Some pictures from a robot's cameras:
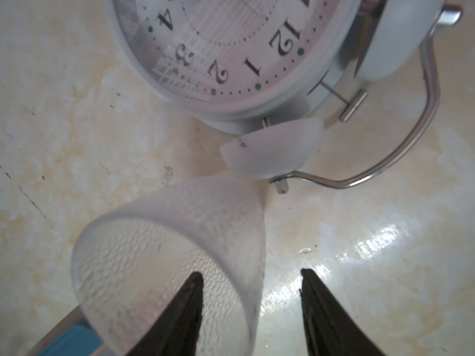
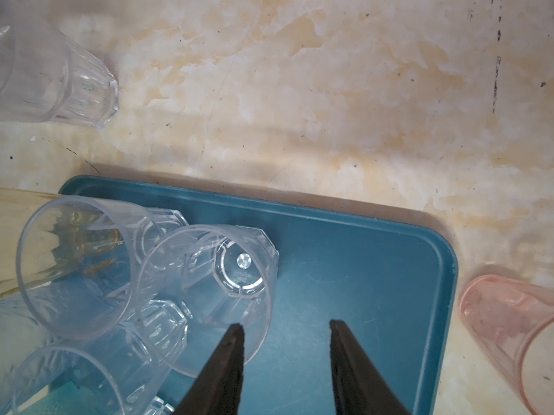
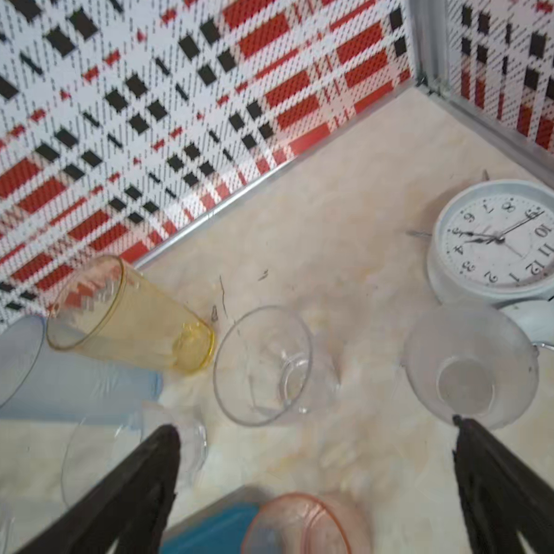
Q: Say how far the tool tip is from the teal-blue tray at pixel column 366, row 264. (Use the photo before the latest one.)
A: The separation between the fingertips and the teal-blue tray at pixel column 366, row 264 measures 5.5 inches.
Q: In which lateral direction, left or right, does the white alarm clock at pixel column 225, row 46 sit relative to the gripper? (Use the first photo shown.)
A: Aligning the TCP with the white alarm clock at pixel column 225, row 46 requires a shift to the left.
